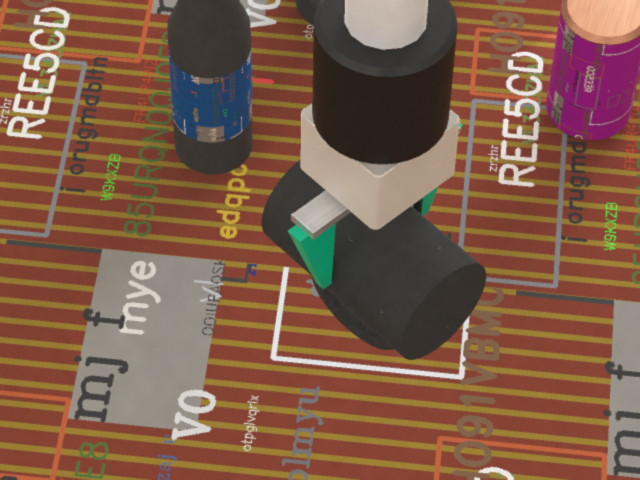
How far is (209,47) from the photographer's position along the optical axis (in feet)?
5.156

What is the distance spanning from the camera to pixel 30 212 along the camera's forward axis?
166.6cm

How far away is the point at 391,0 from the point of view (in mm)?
1033

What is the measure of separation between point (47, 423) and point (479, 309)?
323 millimetres

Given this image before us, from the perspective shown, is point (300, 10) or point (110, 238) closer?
point (110, 238)

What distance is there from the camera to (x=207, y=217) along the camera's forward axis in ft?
5.465

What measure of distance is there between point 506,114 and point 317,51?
669 millimetres

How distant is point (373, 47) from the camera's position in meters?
1.060

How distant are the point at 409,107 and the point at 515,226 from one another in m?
0.602

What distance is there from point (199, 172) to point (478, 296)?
51.4 cm

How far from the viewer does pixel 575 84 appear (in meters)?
1.661

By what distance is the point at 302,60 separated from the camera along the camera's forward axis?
1.755 meters

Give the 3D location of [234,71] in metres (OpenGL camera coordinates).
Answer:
(-0.062, 0.121, -1.599)

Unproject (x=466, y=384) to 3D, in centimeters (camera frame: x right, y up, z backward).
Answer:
(10.5, -10.3, -158.4)

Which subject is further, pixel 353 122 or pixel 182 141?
pixel 182 141

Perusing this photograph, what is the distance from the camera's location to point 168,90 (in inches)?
68.33

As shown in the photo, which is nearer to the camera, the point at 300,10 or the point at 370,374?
the point at 370,374
